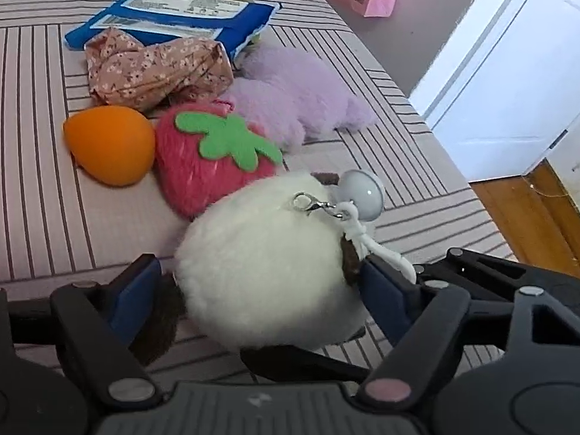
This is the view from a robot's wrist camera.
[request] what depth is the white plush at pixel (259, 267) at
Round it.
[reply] 14 centimetres
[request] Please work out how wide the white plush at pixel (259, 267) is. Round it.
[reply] 6 centimetres
